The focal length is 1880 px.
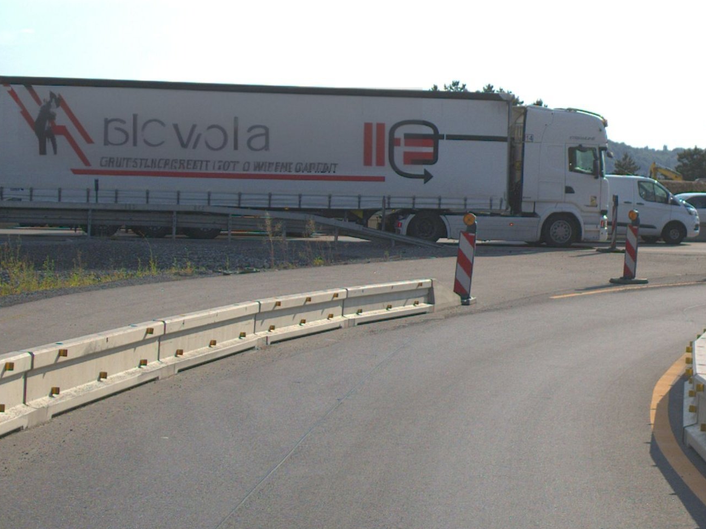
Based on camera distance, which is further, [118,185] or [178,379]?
[118,185]

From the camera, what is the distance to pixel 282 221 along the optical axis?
150 ft

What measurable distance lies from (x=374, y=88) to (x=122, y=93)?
6555 millimetres

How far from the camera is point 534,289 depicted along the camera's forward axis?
3503 centimetres

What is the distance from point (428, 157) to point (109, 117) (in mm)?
8330

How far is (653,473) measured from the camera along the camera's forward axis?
11.9m

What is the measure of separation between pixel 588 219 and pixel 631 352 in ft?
90.3

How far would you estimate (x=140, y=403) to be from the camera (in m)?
14.8

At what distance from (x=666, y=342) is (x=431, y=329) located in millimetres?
3168

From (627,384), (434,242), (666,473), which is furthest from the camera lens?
(434,242)

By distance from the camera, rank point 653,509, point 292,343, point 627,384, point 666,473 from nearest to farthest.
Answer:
point 653,509, point 666,473, point 627,384, point 292,343

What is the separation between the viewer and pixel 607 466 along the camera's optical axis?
1237cm

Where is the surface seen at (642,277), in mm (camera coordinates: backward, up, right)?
(-38219, -270, 5902)

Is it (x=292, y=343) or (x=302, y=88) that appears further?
(x=302, y=88)

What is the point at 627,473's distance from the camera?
11.8m

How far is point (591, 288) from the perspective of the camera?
35.9m

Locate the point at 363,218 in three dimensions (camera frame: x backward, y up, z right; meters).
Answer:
(-45.69, 1.10, 0.24)

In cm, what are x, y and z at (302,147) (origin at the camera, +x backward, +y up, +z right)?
(-4839, 300, -130)

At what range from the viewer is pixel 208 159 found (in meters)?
47.9

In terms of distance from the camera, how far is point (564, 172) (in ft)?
164

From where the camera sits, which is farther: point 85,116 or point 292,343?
point 85,116

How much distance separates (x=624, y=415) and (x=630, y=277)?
22866 mm

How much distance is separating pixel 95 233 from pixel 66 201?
18.5 ft
